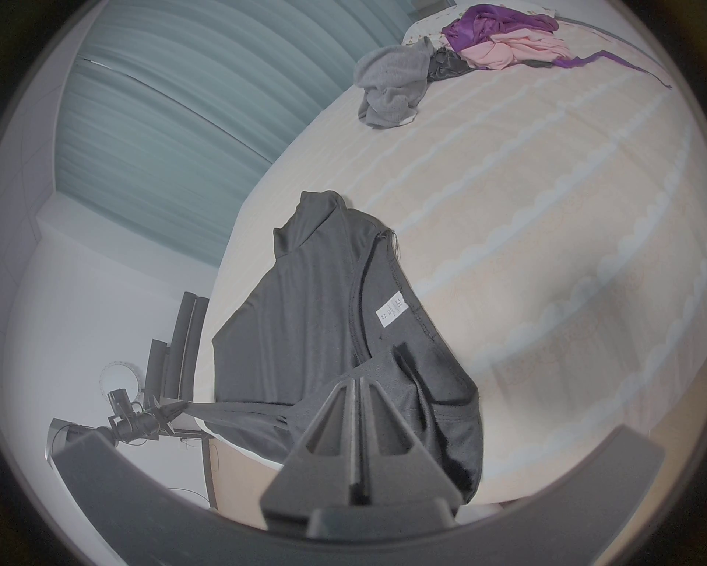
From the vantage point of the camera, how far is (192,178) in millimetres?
1283

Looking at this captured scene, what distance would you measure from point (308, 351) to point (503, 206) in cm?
26.3

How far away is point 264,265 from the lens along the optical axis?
0.438 meters

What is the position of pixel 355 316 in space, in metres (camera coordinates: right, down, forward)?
(0.003, 0.035, 0.196)

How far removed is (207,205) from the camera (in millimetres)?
1562

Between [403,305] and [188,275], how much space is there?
109.88 inches

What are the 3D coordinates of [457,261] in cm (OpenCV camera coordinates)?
(9.1, -1.9, 15.3)

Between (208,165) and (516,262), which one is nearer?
(516,262)

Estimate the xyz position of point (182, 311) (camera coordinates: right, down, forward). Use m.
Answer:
(-1.937, 0.325, 1.702)

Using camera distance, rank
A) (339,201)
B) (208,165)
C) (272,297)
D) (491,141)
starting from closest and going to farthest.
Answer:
(491,141) → (339,201) → (272,297) → (208,165)

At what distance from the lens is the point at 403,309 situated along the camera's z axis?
0.558 ft

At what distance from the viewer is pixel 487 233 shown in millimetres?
142

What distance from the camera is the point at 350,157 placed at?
1.151 ft

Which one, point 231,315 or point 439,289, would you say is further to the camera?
point 231,315

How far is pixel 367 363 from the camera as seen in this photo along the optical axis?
0.492 ft

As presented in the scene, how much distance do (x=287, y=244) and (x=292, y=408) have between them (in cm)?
29.5

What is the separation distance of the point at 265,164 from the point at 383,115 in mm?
1511

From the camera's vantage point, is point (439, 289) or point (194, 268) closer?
point (439, 289)

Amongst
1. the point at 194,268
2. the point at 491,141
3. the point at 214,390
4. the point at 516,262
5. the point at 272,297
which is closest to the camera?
the point at 516,262

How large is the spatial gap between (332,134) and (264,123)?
110.2 centimetres

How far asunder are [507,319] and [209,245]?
272.6cm

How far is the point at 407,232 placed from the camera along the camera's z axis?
0.198 meters

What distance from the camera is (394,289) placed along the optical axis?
0.604 feet
